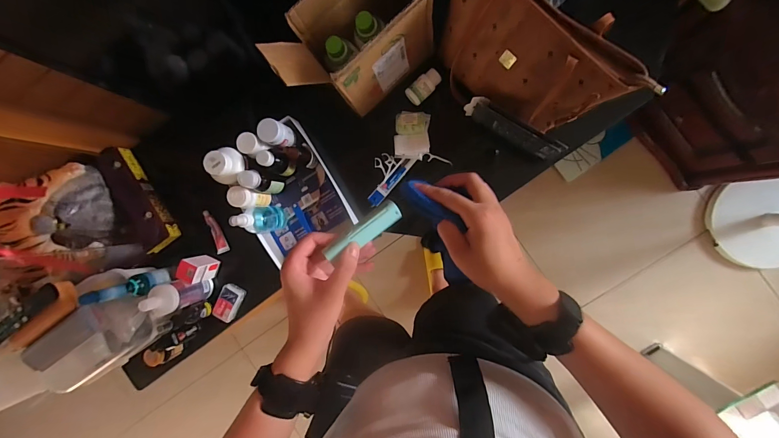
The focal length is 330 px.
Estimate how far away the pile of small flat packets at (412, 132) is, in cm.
71.0
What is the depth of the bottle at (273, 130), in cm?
69.0
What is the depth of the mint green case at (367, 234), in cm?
35.1
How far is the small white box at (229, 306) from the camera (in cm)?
77.6
